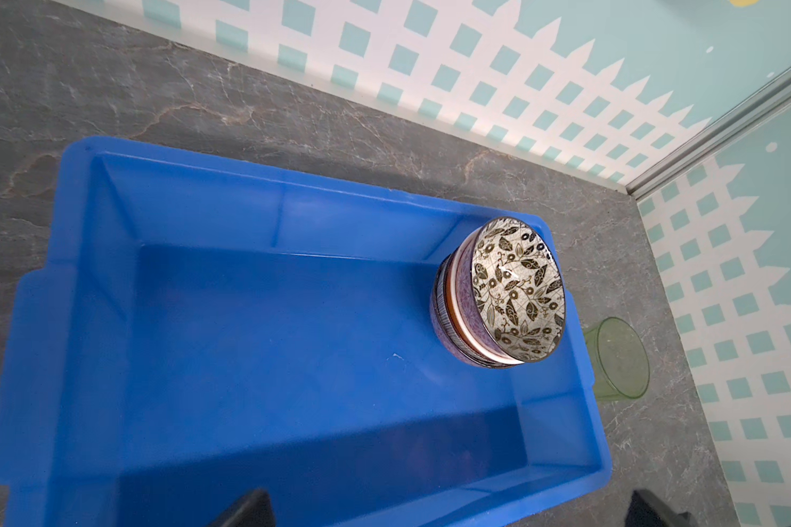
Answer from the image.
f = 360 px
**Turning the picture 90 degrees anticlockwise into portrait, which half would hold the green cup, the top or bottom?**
top

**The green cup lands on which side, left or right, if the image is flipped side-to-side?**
left

